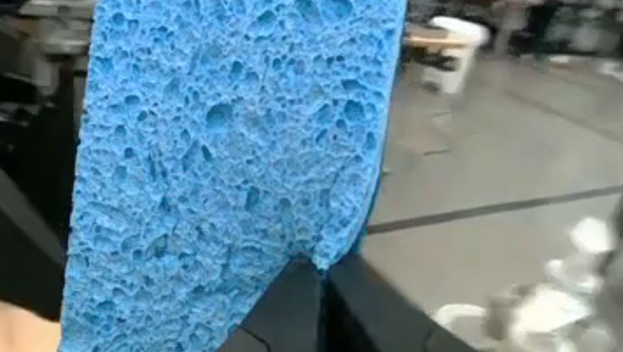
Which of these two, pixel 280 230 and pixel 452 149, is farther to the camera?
pixel 452 149

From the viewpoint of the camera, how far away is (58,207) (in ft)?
0.586

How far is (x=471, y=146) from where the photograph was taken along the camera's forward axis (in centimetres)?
413.4

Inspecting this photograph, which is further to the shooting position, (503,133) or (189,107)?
(503,133)

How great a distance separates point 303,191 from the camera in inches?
4.27

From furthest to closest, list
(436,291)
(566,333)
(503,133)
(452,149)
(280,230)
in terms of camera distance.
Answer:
1. (503,133)
2. (452,149)
3. (436,291)
4. (566,333)
5. (280,230)

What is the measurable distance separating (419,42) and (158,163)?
3088mm

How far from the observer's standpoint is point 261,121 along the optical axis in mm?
110

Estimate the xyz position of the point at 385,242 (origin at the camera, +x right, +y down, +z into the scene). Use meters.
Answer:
(0.329, 0.303, 2.606)

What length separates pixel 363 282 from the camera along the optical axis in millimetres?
92

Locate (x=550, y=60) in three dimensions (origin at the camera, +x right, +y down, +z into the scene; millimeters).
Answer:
(2502, -1219, 6230)

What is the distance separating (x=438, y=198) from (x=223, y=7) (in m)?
3.151

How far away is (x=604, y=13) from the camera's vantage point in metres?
6.003

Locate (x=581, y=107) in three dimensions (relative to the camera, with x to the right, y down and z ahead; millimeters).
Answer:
(2498, -634, 5511)

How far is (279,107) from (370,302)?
0.044 metres

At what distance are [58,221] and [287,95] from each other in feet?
0.354

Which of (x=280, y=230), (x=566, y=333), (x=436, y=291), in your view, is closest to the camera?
(x=280, y=230)

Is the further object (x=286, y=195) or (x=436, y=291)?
(x=436, y=291)

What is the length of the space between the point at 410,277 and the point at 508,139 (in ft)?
8.089

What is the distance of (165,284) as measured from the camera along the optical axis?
11.1 cm

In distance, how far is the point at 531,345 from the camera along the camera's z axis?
0.784 ft

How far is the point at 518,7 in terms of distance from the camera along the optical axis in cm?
611.9
